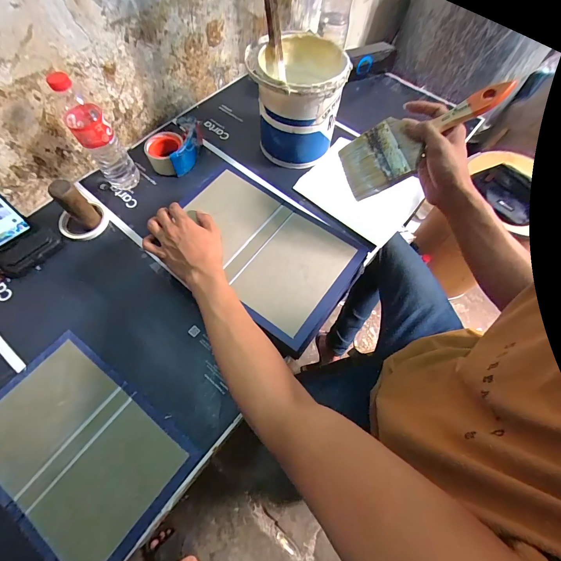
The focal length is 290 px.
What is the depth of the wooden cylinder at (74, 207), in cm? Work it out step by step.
Opposite edges: (52, 181), (97, 226)
Physical size across the line of sight: about 12.2 cm
Size in pixels = sqrt((97 - 52)^2 + (226 - 181)^2) = 64 px
Distance from the camera = focal length * physical size / size in pixels = 290 * 12.2 / 64 = 55.3 cm
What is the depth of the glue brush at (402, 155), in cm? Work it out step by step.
Opposite edges: (342, 168), (516, 86)
Physical size across the line of sight: about 26.3 cm
Size in pixels = sqrt((516 - 342)^2 + (168 - 86)^2) = 192 px
Distance from the camera = focal length * physical size / size in pixels = 290 * 26.3 / 192 = 39.7 cm
